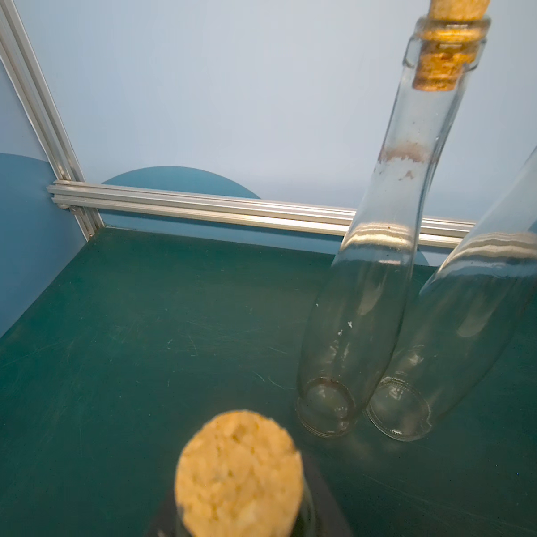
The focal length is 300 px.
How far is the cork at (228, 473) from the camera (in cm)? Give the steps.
Real size ≈ 3.1 cm
Edge pixels: (175, 473), (303, 473)
Size in the image = 303 - 175 = 128 px
Distance from the camera = focal length × real size / size in the image = 300 × 3.1 / 128 = 7.3 cm
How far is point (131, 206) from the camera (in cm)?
51.5
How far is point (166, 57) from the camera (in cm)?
40.5
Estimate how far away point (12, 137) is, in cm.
46.6
